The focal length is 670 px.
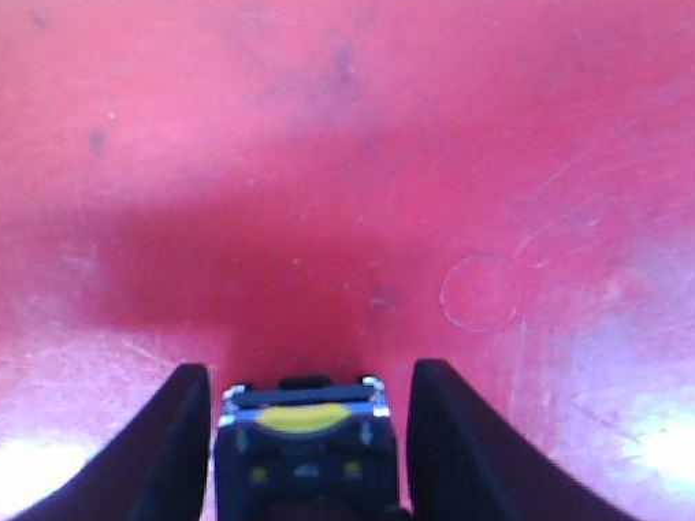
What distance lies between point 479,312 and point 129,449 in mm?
88

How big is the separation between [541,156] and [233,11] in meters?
0.07

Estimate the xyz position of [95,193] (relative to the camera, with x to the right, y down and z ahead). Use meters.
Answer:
(-0.053, -0.014, 0.141)

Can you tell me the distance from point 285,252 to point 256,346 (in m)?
0.02

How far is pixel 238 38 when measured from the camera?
140 mm

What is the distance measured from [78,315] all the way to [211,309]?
2.8 centimetres

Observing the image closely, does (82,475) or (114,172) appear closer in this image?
(82,475)

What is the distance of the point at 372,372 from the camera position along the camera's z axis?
150mm

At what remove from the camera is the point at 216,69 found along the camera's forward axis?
0.459 ft

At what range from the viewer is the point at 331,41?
14.1cm

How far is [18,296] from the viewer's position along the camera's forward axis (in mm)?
141

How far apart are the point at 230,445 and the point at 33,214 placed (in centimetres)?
6.8

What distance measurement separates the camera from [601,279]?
0.15 m

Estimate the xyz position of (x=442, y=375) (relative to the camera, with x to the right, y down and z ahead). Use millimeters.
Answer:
(15, 18, 110)

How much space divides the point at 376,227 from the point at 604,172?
5.1 cm

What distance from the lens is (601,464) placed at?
158 mm

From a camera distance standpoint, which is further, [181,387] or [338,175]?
[338,175]

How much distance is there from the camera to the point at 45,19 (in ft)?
0.45

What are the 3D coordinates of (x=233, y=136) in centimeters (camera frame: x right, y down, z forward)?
(-2.4, -2.6, 14.2)

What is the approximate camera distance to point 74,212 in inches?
5.53

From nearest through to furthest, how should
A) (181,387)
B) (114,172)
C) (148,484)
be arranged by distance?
(148,484)
(181,387)
(114,172)

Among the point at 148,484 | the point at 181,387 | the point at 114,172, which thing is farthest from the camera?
the point at 114,172

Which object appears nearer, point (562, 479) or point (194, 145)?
point (562, 479)
